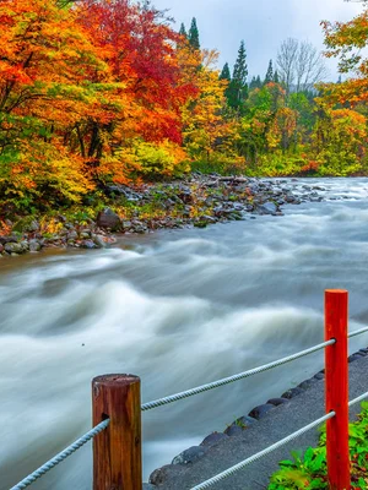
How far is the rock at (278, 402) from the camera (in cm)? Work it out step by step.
Edge pixels: (266, 403), (288, 399)
Physical size ≈ 19.6 cm
Apparent size = √((288 − 266)² + (403 − 399)²) = 22 px
Focal length ≈ 460 px
Distance = focal length × physical size / apparent size = 460 × 19.6 / 22 = 409.8 cm
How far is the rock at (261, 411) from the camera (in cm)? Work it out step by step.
Edge pixels: (252, 418), (269, 403)
Physical size ≈ 18.7 cm
Apparent size = √((269 − 252)² + (418 − 403)²) = 23 px
Distance = focal length × physical size / apparent size = 460 × 18.7 / 23 = 374.0 cm
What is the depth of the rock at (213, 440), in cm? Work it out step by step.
Edge pixels: (200, 445), (224, 433)
Physical size ≈ 20.6 cm
Apparent size = √((224 − 200)² + (445 − 433)²) = 27 px
Distance = focal length × physical size / apparent size = 460 × 20.6 / 27 = 351.0 cm
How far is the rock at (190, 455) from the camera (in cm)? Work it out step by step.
Edge pixels: (172, 464), (204, 447)
Physical size ≈ 25.3 cm
Apparent size = √((204 − 172)² + (464 − 447)²) = 36 px
Distance = focal length × physical size / apparent size = 460 × 25.3 / 36 = 323.3 cm
